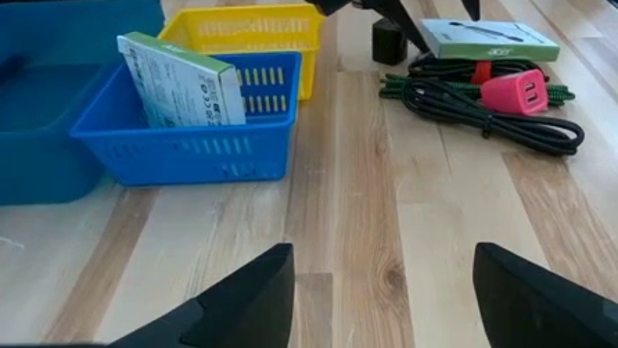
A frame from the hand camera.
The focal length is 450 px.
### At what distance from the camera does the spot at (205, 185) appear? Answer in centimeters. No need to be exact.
35

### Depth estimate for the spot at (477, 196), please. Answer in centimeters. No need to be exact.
32

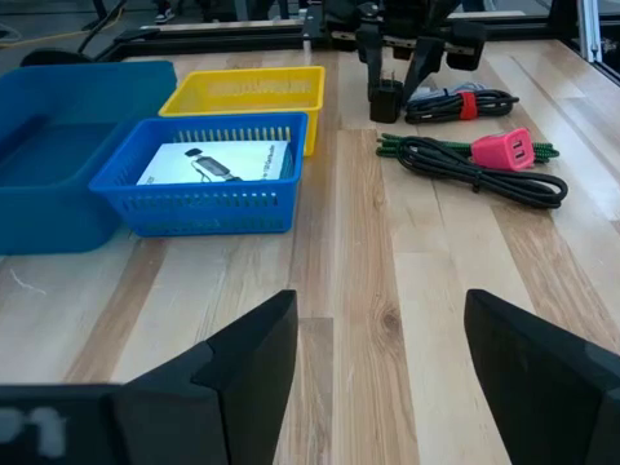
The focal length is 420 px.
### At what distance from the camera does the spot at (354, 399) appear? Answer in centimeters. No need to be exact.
23

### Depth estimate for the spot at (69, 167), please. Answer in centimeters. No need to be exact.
46

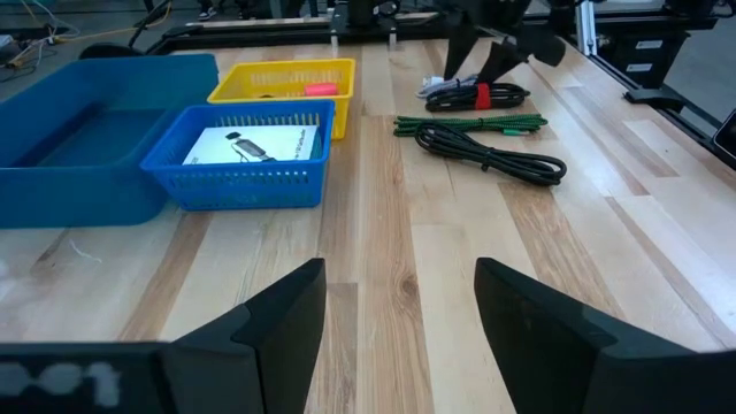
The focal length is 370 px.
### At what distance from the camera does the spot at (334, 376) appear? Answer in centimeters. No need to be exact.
22

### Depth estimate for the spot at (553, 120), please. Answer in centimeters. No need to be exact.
45

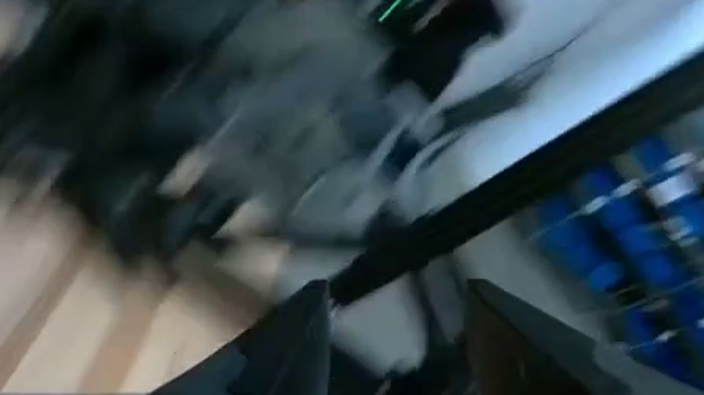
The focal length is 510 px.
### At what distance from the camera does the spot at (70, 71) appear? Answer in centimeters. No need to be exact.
43

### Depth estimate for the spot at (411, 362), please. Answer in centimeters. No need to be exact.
79

